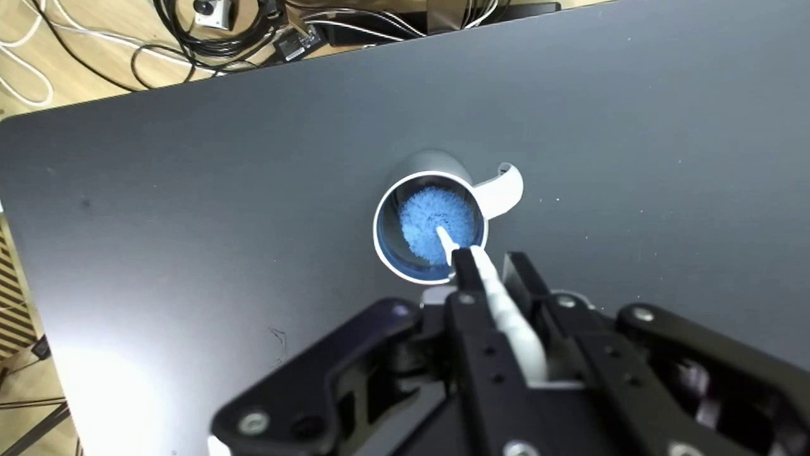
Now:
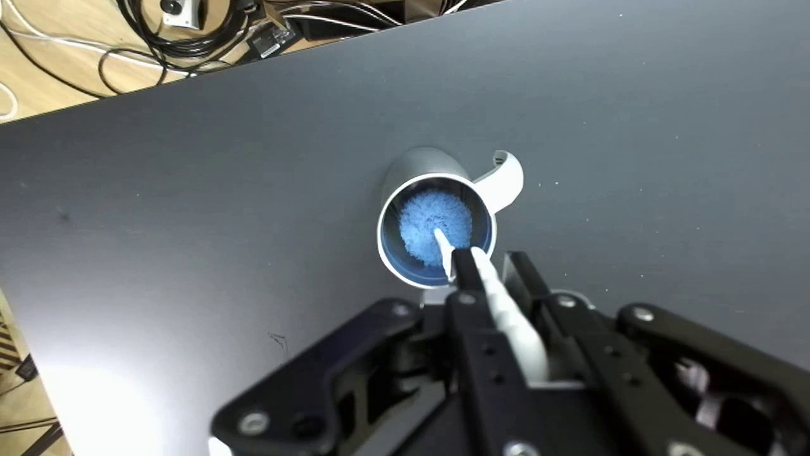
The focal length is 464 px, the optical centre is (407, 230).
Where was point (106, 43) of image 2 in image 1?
[140, 39]
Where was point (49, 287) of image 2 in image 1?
[66, 268]
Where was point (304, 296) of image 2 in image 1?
[305, 293]
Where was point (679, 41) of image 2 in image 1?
[688, 66]
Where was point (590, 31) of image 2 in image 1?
[599, 52]
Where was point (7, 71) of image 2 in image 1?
[45, 61]
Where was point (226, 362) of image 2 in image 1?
[227, 352]
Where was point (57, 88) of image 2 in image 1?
[91, 79]
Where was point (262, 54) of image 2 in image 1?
[287, 57]
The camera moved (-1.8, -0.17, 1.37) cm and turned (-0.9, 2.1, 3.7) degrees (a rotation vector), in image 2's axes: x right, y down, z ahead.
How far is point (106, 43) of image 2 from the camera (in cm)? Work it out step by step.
In image 1: (140, 39)
Lens distortion: small
Without the rotation = (140, 39) rotated by (0.9, -2.1, -3.7) degrees = (103, 45)
Parallax in x = 103 - 106 = -3 px, too small to triangulate
Depth: about 124.7 cm
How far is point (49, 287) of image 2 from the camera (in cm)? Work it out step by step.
In image 1: (66, 268)
Lens distortion: small
Without the rotation = (66, 268) rotated by (0.9, -2.1, -3.7) degrees = (43, 285)
Parallax in x = 43 - 49 = -6 px, too small to triangulate
Depth: about 58.7 cm
